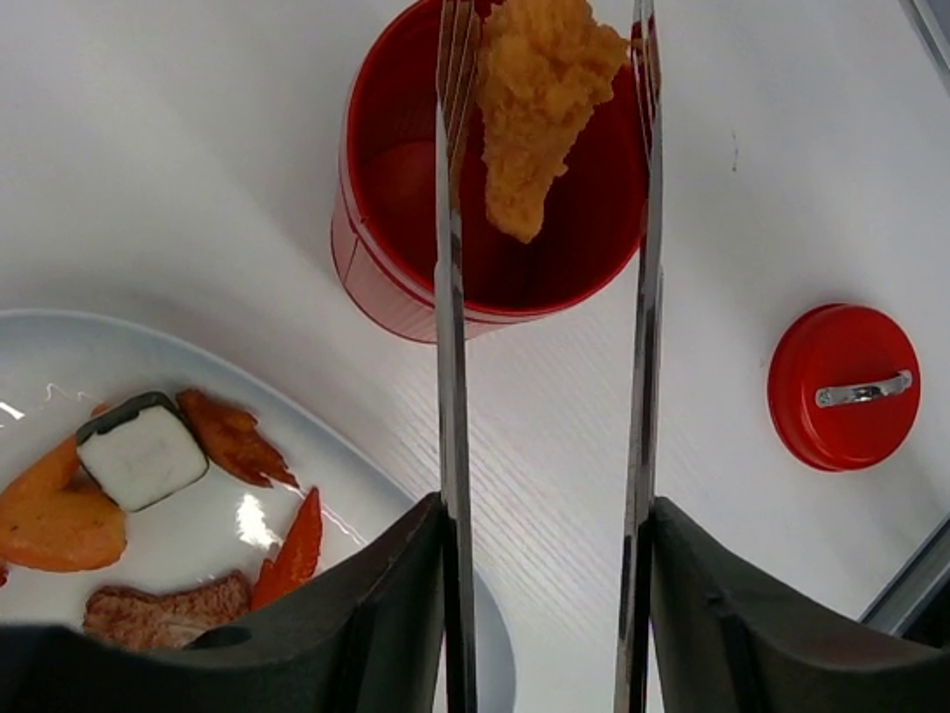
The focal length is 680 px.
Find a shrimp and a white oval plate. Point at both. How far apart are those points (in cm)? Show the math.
Shrimp: at (60, 527), depth ≈ 28.5 cm
White oval plate: at (63, 361), depth ≈ 29.0 cm
Difference in the image plane ≈ 7.1 cm
Depth difference = 29.0 − 28.5 = 0.5 cm
Distance = √(difference in the image plane² + depth difference²) = √(7.1² + 0.5²) = 7.1 cm
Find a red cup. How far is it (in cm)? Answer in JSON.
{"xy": [386, 248], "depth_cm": 20.7}
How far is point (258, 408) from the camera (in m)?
0.317
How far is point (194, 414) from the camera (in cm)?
30.2
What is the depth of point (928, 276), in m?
0.472
